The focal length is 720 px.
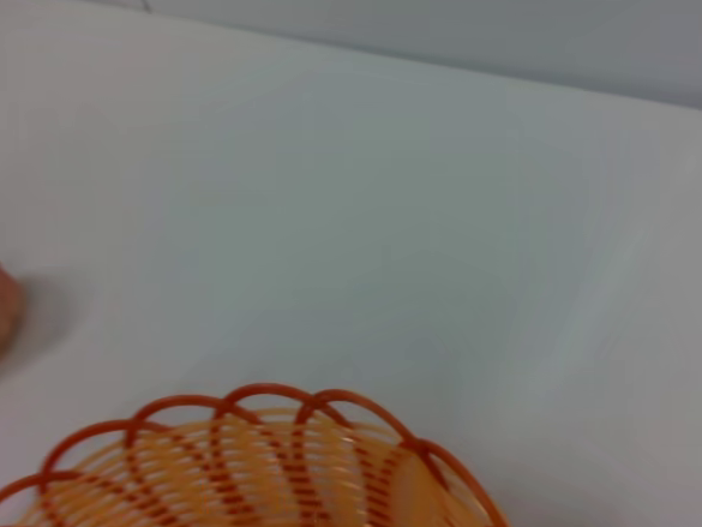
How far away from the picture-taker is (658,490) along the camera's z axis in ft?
0.77

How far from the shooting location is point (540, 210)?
13.06 inches

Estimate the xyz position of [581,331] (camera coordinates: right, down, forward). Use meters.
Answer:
(0.090, 0.027, 0.283)

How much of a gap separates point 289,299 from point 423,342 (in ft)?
0.22

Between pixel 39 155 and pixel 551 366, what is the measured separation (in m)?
0.34

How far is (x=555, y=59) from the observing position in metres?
0.38

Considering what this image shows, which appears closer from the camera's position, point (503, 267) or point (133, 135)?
point (503, 267)

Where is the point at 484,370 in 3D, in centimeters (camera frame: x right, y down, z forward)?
(5.2, 4.1, 28.1)

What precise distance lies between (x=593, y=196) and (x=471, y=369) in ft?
0.35

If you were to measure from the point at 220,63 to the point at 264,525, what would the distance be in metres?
0.33

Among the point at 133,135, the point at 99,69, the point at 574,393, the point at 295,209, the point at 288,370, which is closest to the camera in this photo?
the point at 574,393

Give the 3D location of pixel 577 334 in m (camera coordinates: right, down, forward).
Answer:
(0.088, 0.028, 0.282)

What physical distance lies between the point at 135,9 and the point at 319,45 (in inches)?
7.10

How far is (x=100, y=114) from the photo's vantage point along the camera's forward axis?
473 mm

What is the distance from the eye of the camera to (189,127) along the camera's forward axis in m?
0.44

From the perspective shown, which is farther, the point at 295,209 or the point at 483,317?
the point at 295,209

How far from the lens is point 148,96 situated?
476mm

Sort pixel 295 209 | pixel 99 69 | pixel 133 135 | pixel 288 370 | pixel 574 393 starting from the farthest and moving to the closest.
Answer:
pixel 99 69, pixel 133 135, pixel 295 209, pixel 288 370, pixel 574 393

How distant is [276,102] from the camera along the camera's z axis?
0.44 metres

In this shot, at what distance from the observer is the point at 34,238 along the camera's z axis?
40.0 centimetres

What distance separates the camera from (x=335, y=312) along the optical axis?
1.041 ft

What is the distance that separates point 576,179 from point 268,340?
0.529 ft

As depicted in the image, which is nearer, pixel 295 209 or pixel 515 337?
pixel 515 337
